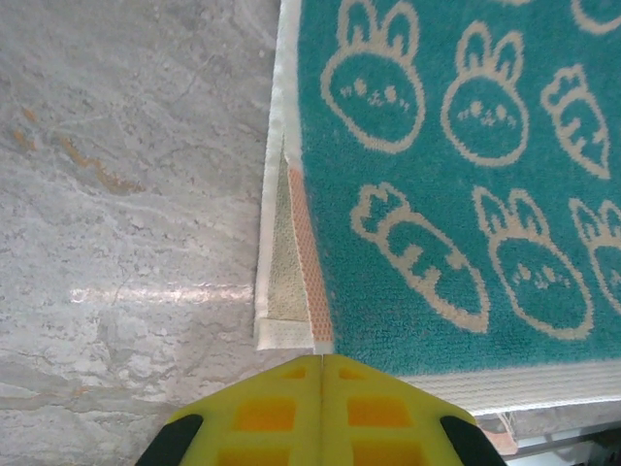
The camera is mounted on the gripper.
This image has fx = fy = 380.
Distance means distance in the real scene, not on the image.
point (389, 350) to point (174, 192) straight line ... 0.107 metres.
point (113, 248) camera distance ... 0.156 metres.
nearer of point (389, 350) and point (595, 397) ... Point (389, 350).
point (587, 264) camera depth ... 0.161 metres.
point (174, 192) distance from viewpoint ... 0.158 metres.
point (337, 30) depth (from camera) ... 0.151 metres.
